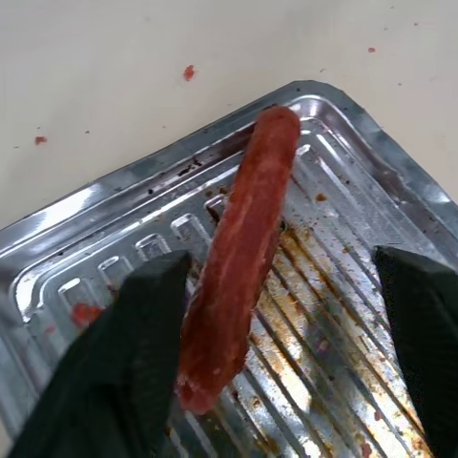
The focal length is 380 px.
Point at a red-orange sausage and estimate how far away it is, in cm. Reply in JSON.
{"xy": [239, 258], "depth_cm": 10.8}
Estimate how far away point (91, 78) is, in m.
0.159
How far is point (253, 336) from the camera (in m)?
0.123
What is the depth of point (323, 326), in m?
0.126
